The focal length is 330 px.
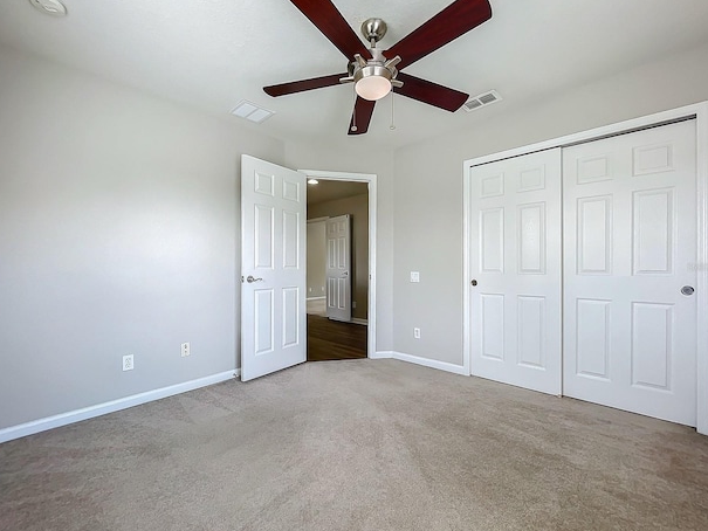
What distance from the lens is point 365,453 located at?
190 cm

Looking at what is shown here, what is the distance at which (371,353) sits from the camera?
3.84m

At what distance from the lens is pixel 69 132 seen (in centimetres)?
231

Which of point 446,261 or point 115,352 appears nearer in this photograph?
point 115,352

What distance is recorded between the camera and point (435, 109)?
2895mm

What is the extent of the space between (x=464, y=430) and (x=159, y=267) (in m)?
2.61

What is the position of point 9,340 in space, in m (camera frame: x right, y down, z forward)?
(-2.14, 0.47, 2.07)

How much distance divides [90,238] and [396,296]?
2.86 meters

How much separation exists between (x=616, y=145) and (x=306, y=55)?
235 cm

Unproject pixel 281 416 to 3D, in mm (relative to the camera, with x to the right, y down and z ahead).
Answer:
(-514, 1077, 2347)

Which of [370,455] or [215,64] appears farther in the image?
[215,64]

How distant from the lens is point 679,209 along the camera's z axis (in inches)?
86.8

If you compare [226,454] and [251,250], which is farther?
[251,250]

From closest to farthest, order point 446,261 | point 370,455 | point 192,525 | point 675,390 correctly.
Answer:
point 192,525
point 370,455
point 675,390
point 446,261

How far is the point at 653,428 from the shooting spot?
215cm

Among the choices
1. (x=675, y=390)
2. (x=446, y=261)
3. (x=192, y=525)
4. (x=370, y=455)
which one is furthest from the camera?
(x=446, y=261)

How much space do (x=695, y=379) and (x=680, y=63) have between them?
2088mm

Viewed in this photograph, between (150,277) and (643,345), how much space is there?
376 centimetres

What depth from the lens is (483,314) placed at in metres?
3.16

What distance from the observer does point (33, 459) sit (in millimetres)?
1861

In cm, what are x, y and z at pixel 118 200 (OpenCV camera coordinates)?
(-177, -49, 251)

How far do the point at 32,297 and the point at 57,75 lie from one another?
150 cm

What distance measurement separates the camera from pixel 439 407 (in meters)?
2.51
